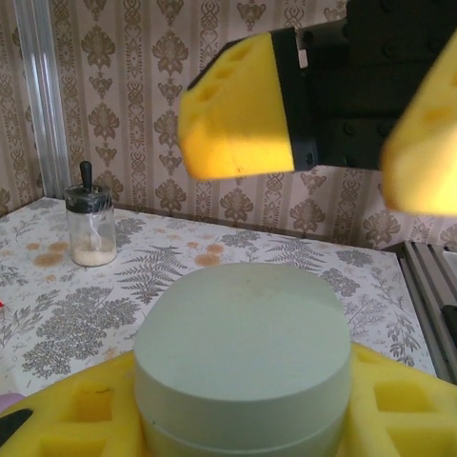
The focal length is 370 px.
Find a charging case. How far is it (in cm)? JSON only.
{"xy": [242, 357], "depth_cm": 6.3}
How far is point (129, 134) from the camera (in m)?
0.73
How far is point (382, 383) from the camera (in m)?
0.07
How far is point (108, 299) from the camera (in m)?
0.48
